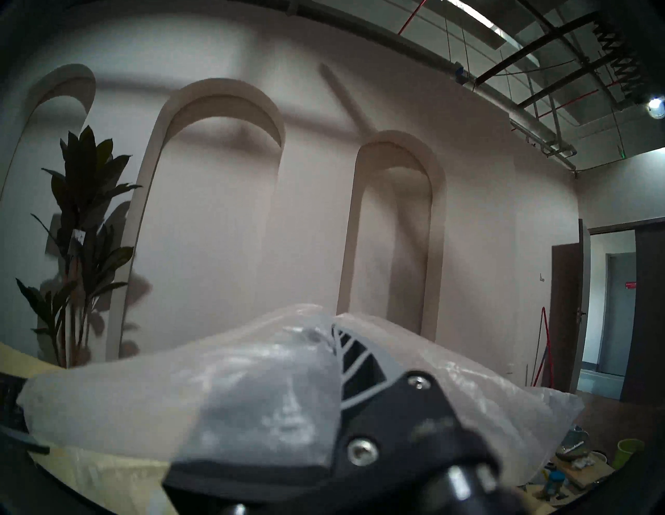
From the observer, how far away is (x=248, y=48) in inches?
60.70

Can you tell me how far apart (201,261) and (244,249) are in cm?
27.1

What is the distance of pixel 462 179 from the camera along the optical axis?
2.004 metres

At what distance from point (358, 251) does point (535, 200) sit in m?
2.311

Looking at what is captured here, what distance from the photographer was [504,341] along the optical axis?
201.5cm

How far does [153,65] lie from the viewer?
1.341 metres

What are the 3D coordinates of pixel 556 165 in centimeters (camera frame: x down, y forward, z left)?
(-119.4, 279.7, -298.4)

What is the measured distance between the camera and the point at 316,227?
160.4 centimetres

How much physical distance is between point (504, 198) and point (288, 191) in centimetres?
196.2

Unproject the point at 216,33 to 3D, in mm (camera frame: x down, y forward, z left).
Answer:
(-1571, 1480, 788)

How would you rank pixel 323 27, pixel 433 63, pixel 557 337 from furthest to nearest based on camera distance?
pixel 557 337 → pixel 433 63 → pixel 323 27

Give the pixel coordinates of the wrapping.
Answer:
(180,389)

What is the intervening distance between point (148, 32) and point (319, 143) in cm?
149.8

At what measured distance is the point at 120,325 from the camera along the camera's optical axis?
4.432 feet

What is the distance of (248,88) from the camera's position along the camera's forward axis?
1569mm

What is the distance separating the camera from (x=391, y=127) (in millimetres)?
1833

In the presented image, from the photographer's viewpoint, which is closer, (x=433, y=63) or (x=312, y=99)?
(x=312, y=99)

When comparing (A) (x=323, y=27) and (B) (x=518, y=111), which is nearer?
(A) (x=323, y=27)
